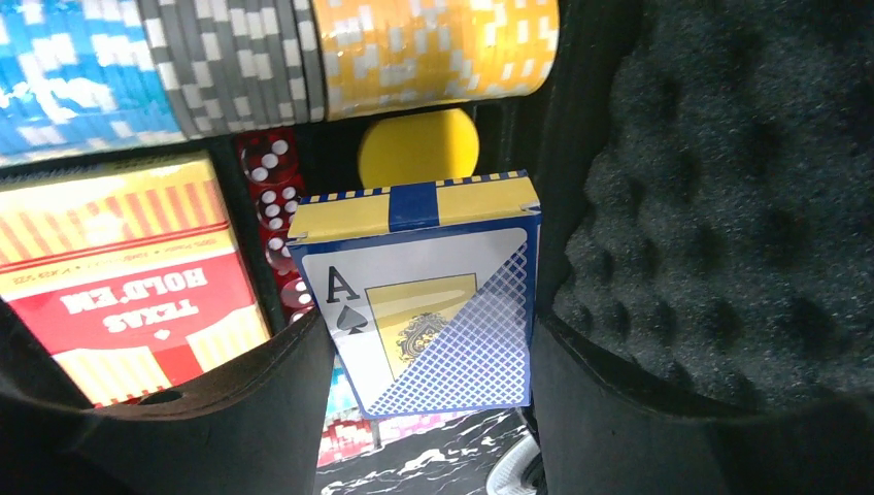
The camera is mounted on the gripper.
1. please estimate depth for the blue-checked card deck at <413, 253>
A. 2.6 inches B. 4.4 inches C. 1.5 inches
B
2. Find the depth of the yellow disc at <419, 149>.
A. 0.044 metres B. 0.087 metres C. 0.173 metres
C
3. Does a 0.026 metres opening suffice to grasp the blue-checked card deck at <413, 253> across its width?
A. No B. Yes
A
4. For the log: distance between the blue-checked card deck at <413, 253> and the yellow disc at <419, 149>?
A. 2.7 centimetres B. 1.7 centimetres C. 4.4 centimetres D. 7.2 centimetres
D
